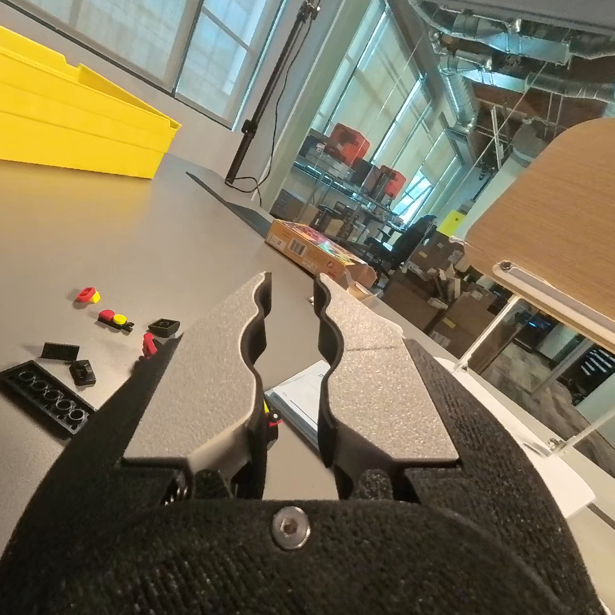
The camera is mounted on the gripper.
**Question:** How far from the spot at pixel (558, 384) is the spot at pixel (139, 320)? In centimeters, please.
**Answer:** ~597.5 centimeters

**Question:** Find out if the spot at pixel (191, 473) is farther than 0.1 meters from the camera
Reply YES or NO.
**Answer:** NO

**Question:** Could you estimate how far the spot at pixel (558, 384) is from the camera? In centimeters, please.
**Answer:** ~479.9 centimeters

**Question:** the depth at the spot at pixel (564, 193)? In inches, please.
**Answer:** ~15.9 inches

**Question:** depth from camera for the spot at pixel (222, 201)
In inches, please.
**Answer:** ~26.3 inches

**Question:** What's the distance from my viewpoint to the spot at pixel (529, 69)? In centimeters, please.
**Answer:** ~356.4 centimeters

